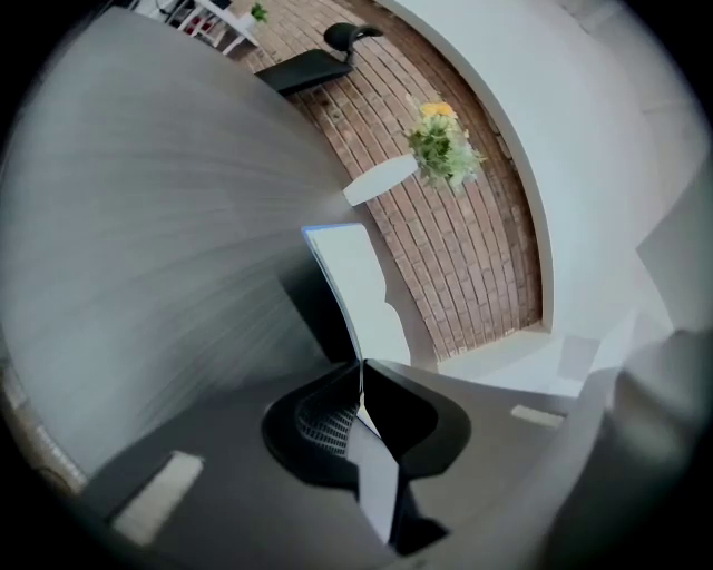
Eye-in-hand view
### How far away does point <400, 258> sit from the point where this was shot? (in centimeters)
Looks like 73.0 centimeters.

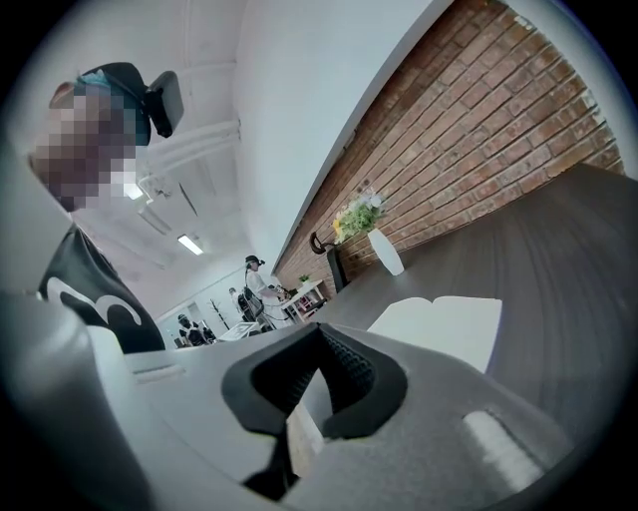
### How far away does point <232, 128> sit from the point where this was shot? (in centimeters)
Looks like 127.1 centimeters.

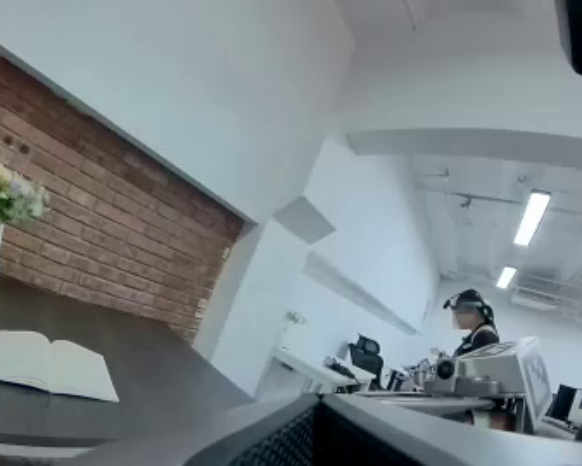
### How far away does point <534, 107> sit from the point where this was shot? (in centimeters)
Looks like 92.0 centimeters.

